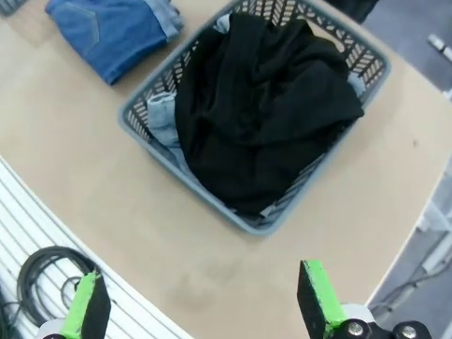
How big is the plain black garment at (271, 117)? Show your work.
Actual size ≈ 19.8 cm
Opposite edges: (198, 45), (314, 160)
Size in pixels = √((314 - 198)² + (160 - 45)²) = 163 px
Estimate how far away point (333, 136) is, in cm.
37.5
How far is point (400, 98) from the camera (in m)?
0.52
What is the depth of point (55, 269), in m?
0.59
